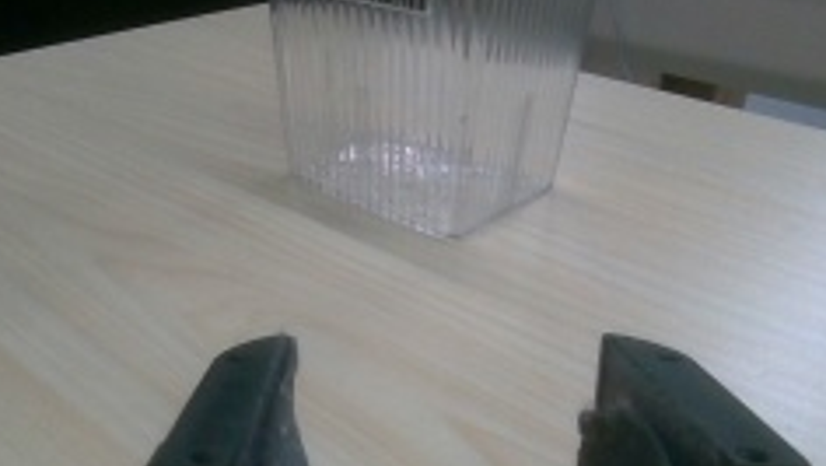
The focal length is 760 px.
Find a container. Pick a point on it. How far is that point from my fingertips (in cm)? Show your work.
Where the fingertips would meet: at (436, 387), depth ≈ 11.2 cm
Container: at (425, 12), depth ≈ 26.0 cm
Ahead = object depth - fingertip depth = 26.0 - 11.2 = 14.8 cm
Right of the fingertips ≈ 0.8 cm
Down from the fingertips ≈ -12.0 cm
Total distance = √(ahead² + right² + down²) = √(14.8² + 0.8² + (-12.0)²) = 19.1 cm
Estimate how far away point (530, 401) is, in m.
0.23
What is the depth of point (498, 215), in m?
0.32
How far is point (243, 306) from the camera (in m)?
0.27
